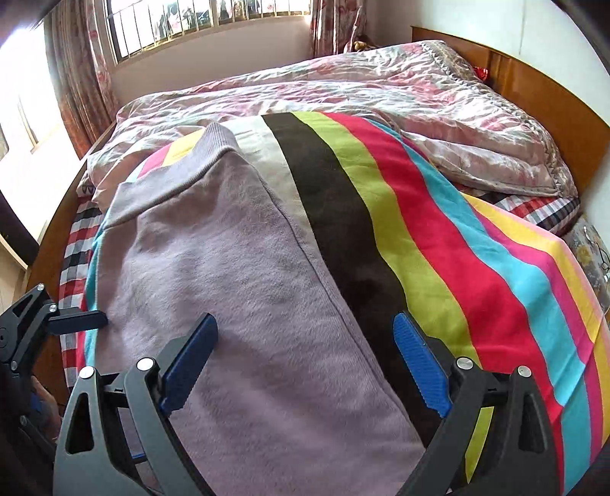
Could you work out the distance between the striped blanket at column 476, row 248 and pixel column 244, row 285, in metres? roughly 0.208 m
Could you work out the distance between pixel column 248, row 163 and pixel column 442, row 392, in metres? roughly 0.173 m
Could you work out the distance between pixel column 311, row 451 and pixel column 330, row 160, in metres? roughly 0.215 m
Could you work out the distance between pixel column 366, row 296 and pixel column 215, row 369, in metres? roughly 0.095 m
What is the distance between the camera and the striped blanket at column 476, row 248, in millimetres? roughly 184 mm
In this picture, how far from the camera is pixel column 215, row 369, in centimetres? roughly 10.2 cm
